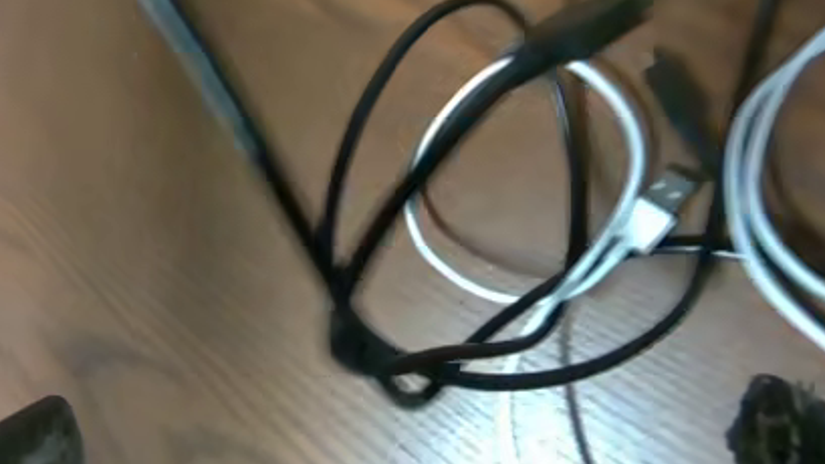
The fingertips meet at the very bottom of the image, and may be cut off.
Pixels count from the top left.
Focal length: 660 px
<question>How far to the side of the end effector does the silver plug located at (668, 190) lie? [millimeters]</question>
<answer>88 mm right, roughly.</answer>
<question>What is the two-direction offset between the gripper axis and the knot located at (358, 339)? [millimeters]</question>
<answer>You'd move 14 mm left and 84 mm down.</answer>
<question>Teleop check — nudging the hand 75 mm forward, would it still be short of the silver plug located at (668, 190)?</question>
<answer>Yep.</answer>
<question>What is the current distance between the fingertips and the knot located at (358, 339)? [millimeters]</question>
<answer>The gap is 172 mm.</answer>
